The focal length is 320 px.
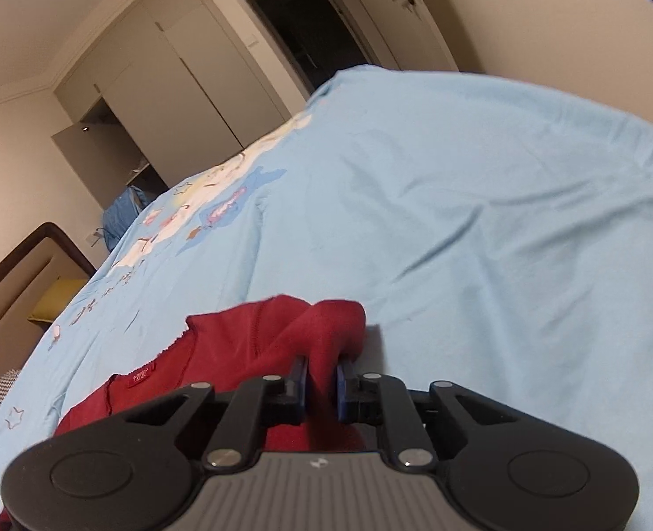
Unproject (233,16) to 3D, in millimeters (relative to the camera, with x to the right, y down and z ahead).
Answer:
(-733, -2018, 1987)

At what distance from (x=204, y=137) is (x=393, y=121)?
8.344ft

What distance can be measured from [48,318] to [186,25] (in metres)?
2.407

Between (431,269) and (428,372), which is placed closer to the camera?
(428,372)

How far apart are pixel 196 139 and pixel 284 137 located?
2014 millimetres

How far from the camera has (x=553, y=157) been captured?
207 mm

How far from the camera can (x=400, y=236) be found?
25.4 cm

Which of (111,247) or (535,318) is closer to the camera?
(535,318)

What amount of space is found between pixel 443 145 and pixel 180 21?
283.5 cm

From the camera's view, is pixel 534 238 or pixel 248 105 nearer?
pixel 534 238

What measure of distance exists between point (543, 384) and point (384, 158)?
31.8 centimetres

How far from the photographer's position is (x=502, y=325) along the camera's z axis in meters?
0.151

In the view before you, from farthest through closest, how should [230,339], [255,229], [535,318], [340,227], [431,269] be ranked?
[255,229]
[340,227]
[230,339]
[431,269]
[535,318]

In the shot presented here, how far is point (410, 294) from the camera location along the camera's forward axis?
0.679ft

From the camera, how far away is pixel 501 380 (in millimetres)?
134

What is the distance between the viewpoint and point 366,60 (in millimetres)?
3559

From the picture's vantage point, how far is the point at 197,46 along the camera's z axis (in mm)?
2094

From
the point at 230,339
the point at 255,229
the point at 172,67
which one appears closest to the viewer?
the point at 230,339

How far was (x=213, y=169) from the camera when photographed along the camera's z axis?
1437 mm

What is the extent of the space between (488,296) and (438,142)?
22.5 centimetres

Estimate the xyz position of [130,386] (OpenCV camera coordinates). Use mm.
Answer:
(-229, 138, 312)

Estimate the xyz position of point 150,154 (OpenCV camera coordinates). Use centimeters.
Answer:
(-161.0, -104.6, 258.4)

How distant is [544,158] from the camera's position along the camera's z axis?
0.211m
